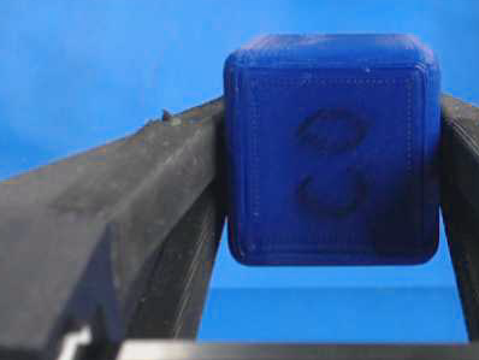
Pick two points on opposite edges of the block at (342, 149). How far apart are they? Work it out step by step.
Actual span ≈ 3.6 cm
Edges: (225, 151), (437, 149)
Span in the image = √((437 - 225)² + (151 - 149)²) = 212 px
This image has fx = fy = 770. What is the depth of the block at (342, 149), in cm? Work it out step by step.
Distance = focal length × actual span / span in the image = 770 × 3.6 / 212 = 13.1 cm
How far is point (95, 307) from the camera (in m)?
0.089
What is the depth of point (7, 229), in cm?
9.2
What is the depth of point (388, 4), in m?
0.567
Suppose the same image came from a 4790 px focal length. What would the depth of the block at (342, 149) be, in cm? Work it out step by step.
Distance = focal length × actual span / span in the image = 4790 × 3.6 / 212 = 81.3 cm
